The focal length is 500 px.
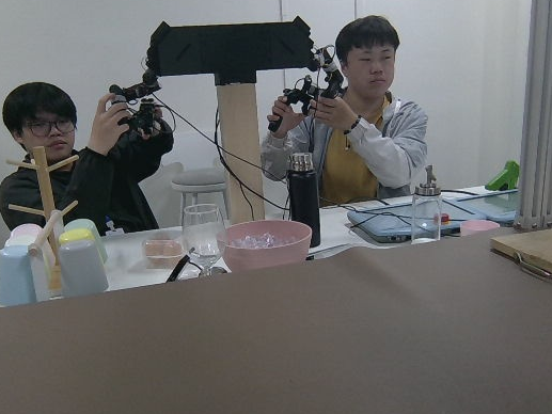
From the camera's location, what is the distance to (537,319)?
0.594 metres

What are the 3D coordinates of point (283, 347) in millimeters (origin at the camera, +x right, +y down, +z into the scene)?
(9, 161, 566)

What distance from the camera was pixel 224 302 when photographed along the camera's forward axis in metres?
0.691

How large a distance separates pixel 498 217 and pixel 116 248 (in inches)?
38.54

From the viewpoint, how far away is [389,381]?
0.491 m

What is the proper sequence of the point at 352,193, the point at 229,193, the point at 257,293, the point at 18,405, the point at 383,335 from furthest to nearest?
the point at 352,193, the point at 229,193, the point at 257,293, the point at 383,335, the point at 18,405

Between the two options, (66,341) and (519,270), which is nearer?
(66,341)

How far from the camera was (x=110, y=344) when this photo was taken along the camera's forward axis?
0.596m

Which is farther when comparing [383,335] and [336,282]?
[336,282]

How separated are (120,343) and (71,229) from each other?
36.2 centimetres

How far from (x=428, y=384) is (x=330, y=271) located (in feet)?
1.010

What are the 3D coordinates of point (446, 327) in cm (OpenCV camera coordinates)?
(20.2, 14.3, 59.0)

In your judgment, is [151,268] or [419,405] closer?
[419,405]

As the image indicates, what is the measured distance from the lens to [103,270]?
82.4 centimetres

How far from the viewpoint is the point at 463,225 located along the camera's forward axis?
3.416ft

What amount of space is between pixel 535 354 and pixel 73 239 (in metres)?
0.700

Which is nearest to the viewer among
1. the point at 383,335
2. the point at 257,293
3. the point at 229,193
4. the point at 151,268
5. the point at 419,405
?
the point at 419,405

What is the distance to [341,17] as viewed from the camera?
2707 millimetres

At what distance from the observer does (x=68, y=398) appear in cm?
49.3

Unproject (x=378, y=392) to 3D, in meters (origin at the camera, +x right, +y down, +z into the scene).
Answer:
(0.099, 0.179, 0.477)

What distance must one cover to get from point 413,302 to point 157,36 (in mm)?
942

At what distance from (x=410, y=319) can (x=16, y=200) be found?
3.913 ft

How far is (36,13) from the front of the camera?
2268mm
